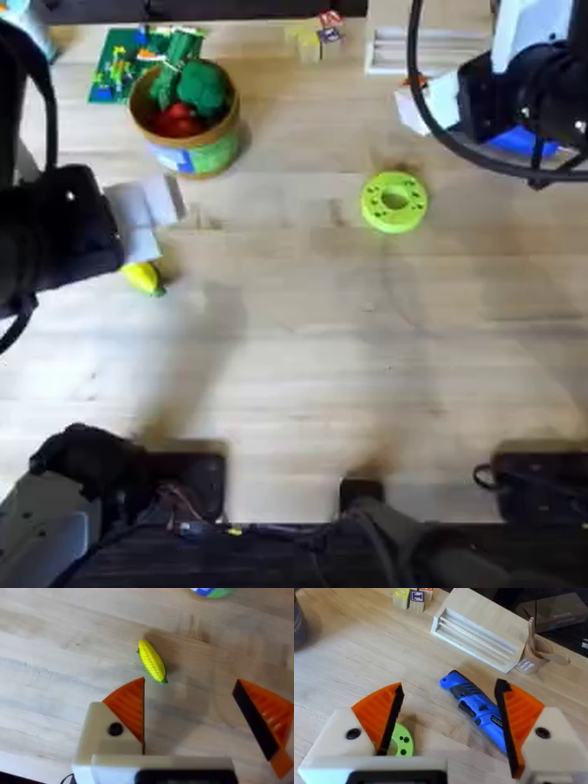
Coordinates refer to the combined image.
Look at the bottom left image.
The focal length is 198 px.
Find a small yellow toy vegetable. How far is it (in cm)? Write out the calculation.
Position in the image: (152, 661)
Edge pixels: (140, 639), (163, 682)
Size in pixels = sqrt((163 - 140)^2 + (682 - 639)^2) = 49 px
Physical size ≈ 9.6 cm
Distance = focal length * physical size / size in pixels = 198 * 9.6 / 49 = 38.8 cm
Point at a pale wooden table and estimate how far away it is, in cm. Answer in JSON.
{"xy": [38, 669], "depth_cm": 39.6}
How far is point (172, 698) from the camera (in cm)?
40.5
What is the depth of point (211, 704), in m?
0.408
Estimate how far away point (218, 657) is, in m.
0.415
